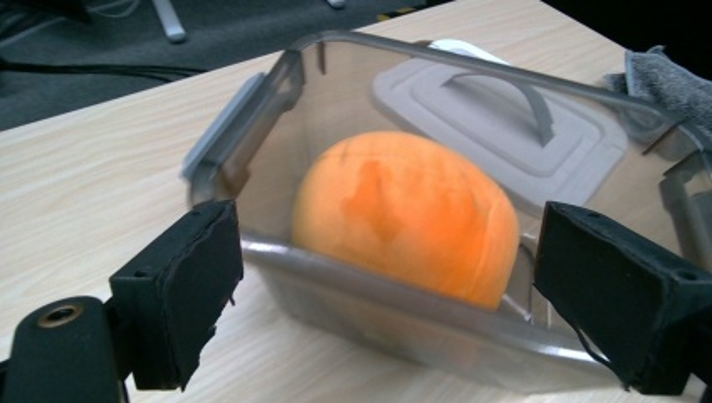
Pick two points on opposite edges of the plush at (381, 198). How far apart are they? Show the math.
Real span ≈ 12.9 cm
Endpoints: (306, 173), (518, 245)
Span in the image = √((518 − 306)² + (245 − 173)²) = 224 px
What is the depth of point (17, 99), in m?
1.252
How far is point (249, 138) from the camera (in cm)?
18.6
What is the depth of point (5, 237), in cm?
27.2
